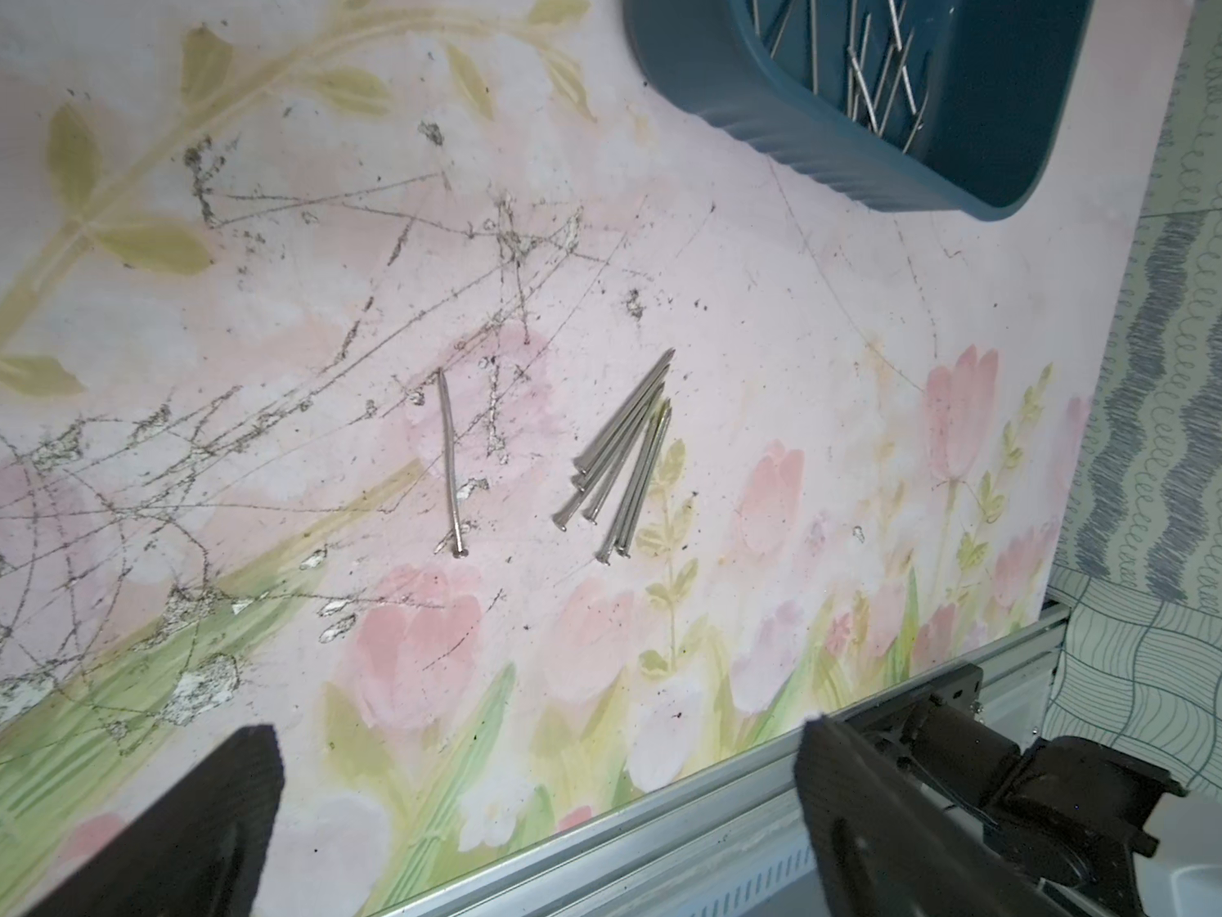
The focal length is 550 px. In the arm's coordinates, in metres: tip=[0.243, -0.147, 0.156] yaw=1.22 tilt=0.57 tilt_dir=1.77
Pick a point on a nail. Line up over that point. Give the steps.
Nail: at (459, 546)
Spot straight below the gripper: (366, 520)
Gap right in the picture ≈ 0.038 m
Gap up in the picture ≈ -0.017 m
Picture right, in the arm's axes = (cos(yaw), sin(yaw)) = (cos(1.22), sin(1.22)) = (0.344, 0.939)
Picture up, in the arm's axes = (-sin(yaw), cos(yaw)) = (-0.939, 0.344)
Move = gap right × picture right + gap up × picture up = 0.038 × (0.344, 0.939) + (-0.017) × (-0.939, 0.344) = (0.029, 0.030) m
New position = tip + move = (0.243, -0.147) + (0.029, 0.030) = (0.272, -0.117) m
Length of the move = √(0.029² + 0.030²) = 0.042 m
Lined up to begin with (within 0.02 m)? 0.042 ≥ 0.02, so no
